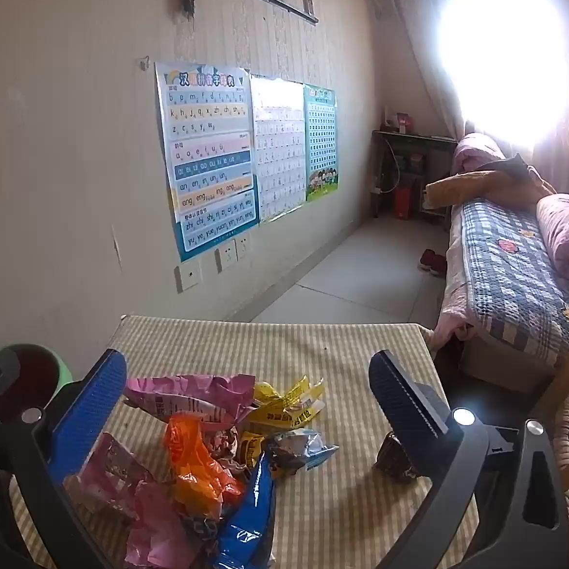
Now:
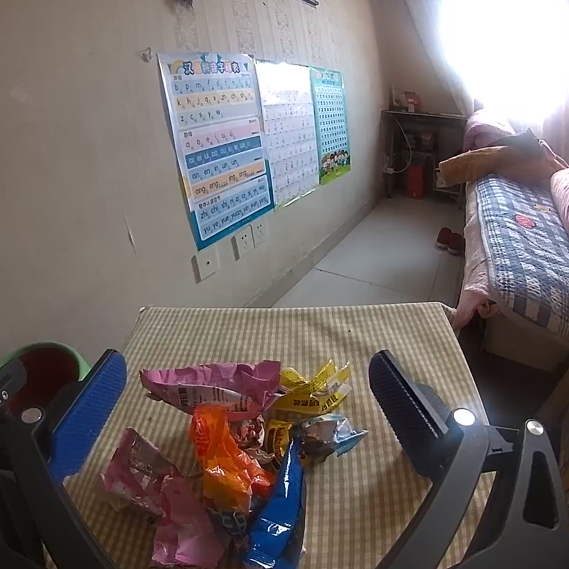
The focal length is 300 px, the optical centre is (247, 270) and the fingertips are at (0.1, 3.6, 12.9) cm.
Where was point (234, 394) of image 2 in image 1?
[208, 405]
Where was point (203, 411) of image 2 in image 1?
[177, 420]
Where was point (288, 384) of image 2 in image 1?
[262, 398]
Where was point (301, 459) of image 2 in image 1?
[272, 471]
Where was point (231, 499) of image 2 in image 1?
[203, 506]
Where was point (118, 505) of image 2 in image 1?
[93, 507]
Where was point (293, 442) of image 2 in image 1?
[265, 455]
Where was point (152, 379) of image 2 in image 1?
[130, 387]
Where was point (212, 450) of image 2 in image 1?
[185, 457]
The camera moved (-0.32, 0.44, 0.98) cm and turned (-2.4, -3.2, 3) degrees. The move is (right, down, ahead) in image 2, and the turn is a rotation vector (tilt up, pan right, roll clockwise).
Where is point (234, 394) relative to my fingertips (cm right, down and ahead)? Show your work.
In image 1: (208, 405)
Lens distortion: small
Corrected for the turn = (208, 405) rotated by (2.4, 3.2, -3) degrees = (232, 391)
Parallax in y = 391 - 394 = -3 px, too small to triangulate
Depth ≈ 25.7 cm
Right of the camera ≈ -1.2 cm
Down from the camera ≈ 11.2 cm
Offset = (right, down, depth) - fingertips = (-1.2, 11.2, 25.7) - (0.1, 3.6, 12.9) = (-1.3, 7.6, 12.8) cm
Between the fingers? no
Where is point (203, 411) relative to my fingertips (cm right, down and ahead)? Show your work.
In image 1: (177, 420)
Lens distortion: too large to triangulate
Depth ≈ 22.3 cm
Right of the camera ≈ -3.6 cm
Down from the camera ≈ 11.4 cm
Offset = (right, down, depth) - fingertips = (-3.6, 11.4, 22.3) - (0.1, 3.6, 12.9) = (-3.7, 7.8, 9.4) cm
Between the fingers? no
